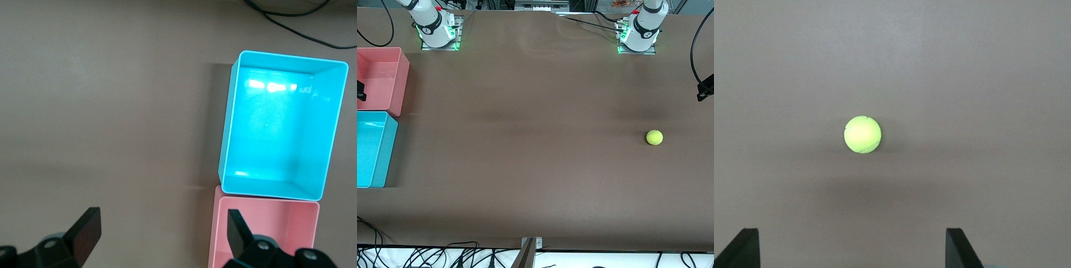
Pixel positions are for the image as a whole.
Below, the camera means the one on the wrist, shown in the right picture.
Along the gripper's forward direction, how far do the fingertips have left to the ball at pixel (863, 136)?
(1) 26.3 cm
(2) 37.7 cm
2
